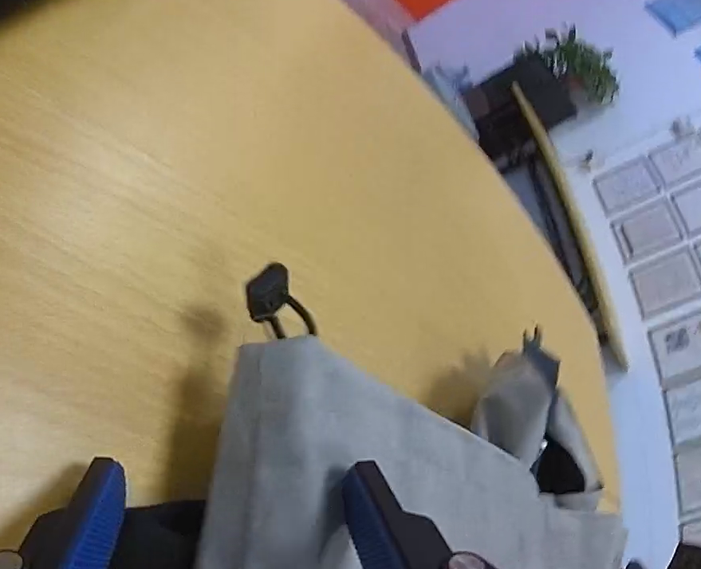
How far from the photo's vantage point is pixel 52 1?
0.19 metres

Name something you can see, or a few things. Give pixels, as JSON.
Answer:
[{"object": "folded grey garment", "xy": [309, 429]}, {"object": "black cord toggle", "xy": [269, 291]}]

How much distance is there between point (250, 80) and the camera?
0.29 m

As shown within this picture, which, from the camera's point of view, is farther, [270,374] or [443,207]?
[443,207]

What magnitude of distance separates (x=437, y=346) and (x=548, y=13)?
3277 millimetres

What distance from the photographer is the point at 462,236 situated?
0.47 meters

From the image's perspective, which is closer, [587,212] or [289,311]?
[289,311]

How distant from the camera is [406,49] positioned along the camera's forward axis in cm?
363.4

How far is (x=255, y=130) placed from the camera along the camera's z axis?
0.27m

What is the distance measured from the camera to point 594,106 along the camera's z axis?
221.9 centimetres

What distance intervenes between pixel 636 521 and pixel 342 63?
1.64 m

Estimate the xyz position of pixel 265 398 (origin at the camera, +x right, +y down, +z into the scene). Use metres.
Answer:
(-0.025, 0.034, 0.143)

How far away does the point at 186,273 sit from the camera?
0.19 metres

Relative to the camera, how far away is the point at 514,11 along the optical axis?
2950mm

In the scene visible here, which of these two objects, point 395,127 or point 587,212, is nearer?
point 395,127

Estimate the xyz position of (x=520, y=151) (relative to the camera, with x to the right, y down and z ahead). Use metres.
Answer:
(0.796, -0.608, 2.089)

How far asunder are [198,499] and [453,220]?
1.255 feet

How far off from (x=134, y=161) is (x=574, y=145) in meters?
2.47
